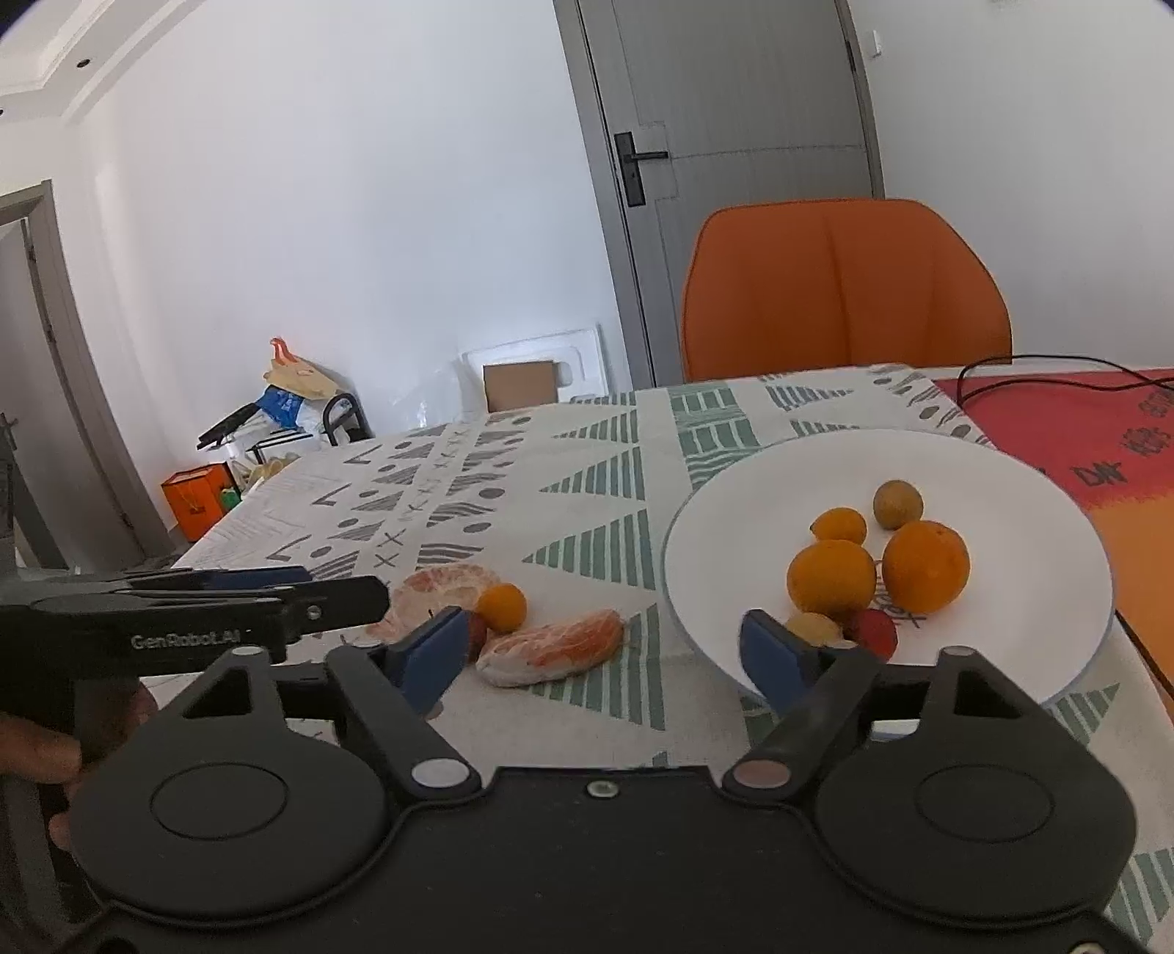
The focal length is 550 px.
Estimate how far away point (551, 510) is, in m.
0.355
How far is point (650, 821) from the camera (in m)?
0.050
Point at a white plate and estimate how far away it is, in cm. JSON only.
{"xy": [1033, 607], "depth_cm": 17.6}
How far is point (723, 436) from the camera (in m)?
0.397
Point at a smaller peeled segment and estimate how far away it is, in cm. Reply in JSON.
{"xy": [544, 654], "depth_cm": 22.5}
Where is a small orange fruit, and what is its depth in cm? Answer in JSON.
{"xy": [927, 561], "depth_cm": 19.5}
